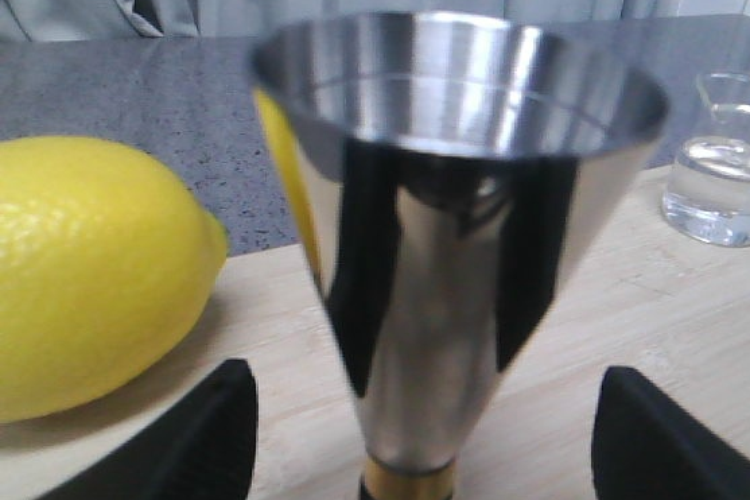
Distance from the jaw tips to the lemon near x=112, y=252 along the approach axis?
About 42 millimeters.
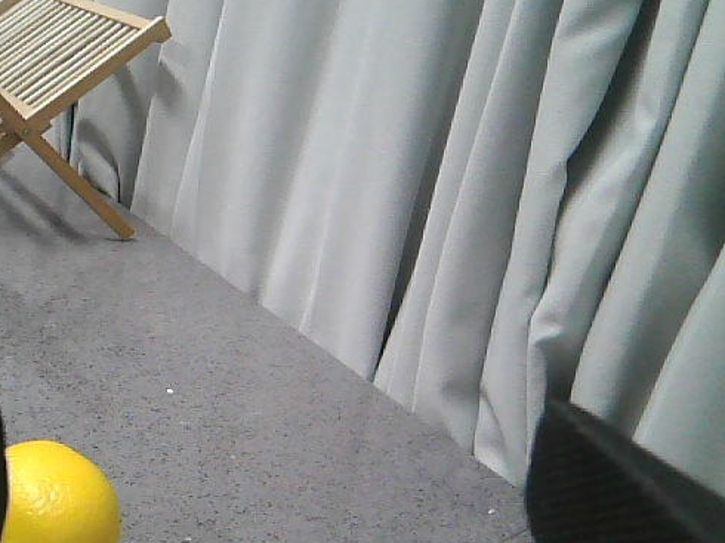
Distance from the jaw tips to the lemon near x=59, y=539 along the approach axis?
About 169 millimeters.
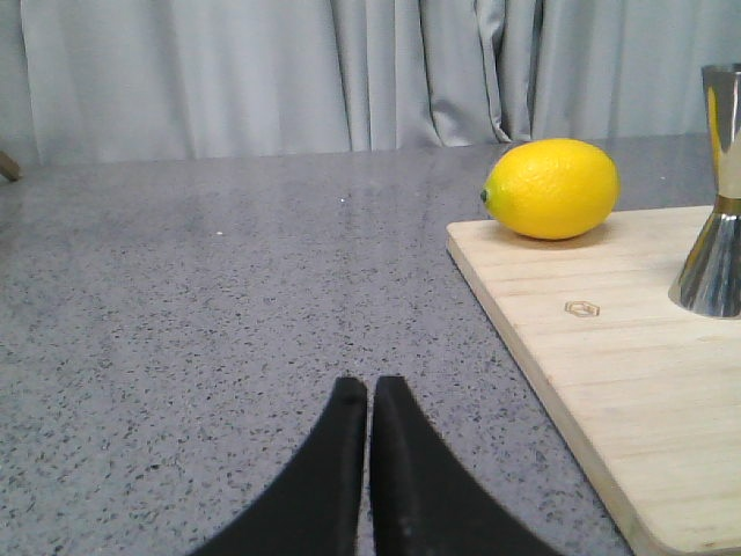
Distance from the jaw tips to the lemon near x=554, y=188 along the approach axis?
About 239 millimeters.
